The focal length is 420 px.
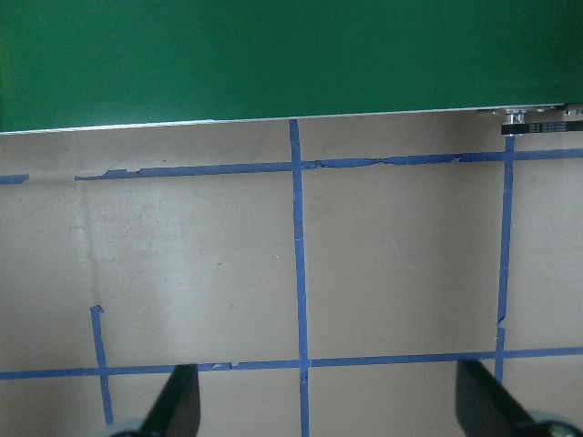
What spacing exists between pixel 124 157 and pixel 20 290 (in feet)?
0.679

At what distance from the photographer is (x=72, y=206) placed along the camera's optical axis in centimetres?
48.3

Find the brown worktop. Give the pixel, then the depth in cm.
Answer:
[392,264], 49.6 cm

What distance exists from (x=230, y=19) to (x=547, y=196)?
39.4cm

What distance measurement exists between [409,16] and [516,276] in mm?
320

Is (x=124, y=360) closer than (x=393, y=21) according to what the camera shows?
No

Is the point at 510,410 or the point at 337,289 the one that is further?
the point at 337,289

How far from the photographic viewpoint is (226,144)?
0.472 meters

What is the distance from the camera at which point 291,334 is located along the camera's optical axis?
51.0cm

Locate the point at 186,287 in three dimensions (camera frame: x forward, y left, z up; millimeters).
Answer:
(500, 129, -82)

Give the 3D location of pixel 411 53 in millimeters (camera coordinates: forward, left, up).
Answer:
(384, -106, 150)

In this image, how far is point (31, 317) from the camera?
0.506 m

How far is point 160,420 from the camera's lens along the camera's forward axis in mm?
111

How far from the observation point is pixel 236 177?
47.8cm

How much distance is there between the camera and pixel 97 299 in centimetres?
50.3

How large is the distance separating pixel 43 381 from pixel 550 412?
2.088 ft

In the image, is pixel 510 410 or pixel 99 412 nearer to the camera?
pixel 510 410

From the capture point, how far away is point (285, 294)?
0.502 m
